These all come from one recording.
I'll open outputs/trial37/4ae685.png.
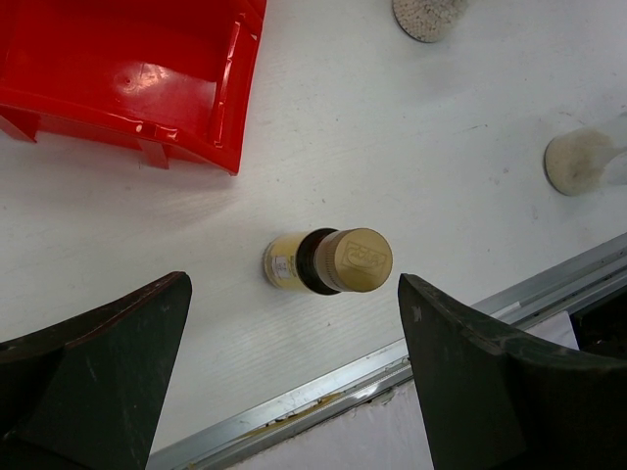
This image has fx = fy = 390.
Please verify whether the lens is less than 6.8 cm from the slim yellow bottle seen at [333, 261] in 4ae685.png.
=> No.
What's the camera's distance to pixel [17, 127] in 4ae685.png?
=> 23.7 cm.
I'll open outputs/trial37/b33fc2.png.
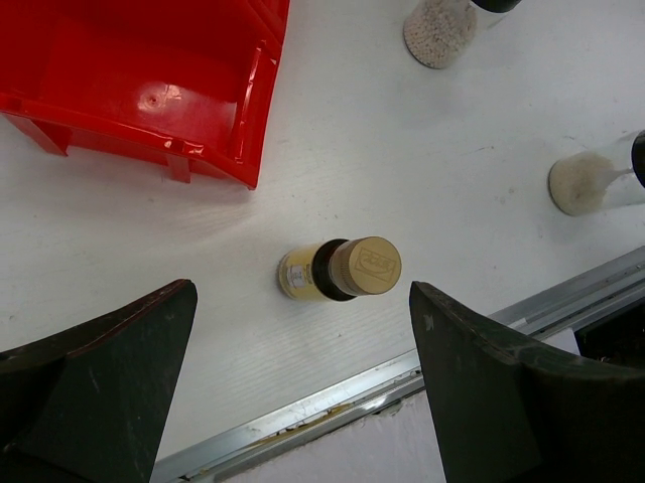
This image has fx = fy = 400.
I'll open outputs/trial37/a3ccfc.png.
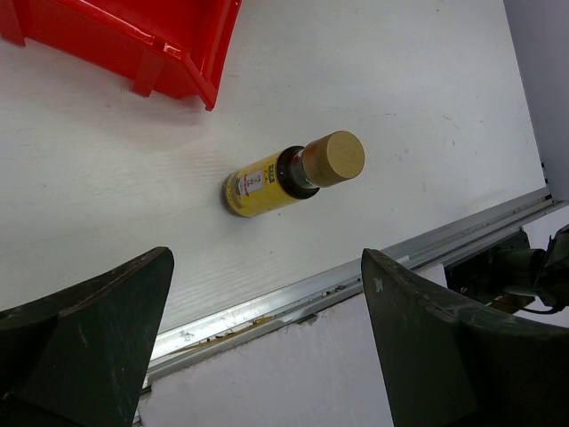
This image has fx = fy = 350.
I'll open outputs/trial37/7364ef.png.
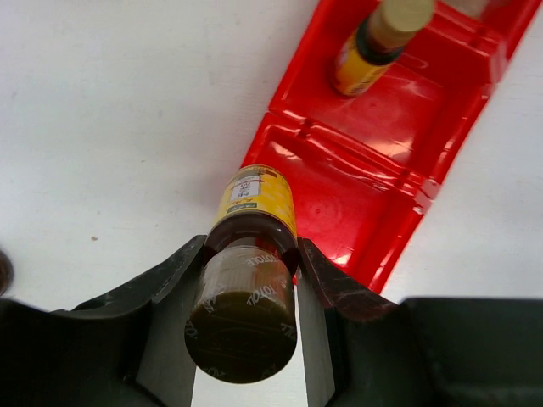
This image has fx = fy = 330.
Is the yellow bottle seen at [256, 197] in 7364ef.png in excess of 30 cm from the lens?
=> No.
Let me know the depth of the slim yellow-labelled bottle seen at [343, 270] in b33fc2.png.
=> 19.1 cm.
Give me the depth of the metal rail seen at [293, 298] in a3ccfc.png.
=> 34.6 cm.
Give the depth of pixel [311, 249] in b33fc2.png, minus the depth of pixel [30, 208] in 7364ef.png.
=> -11.1 cm.
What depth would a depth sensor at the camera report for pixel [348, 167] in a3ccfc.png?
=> 19.6 cm.
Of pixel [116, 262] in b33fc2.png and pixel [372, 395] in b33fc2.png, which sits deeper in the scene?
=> Pixel [372, 395] in b33fc2.png.
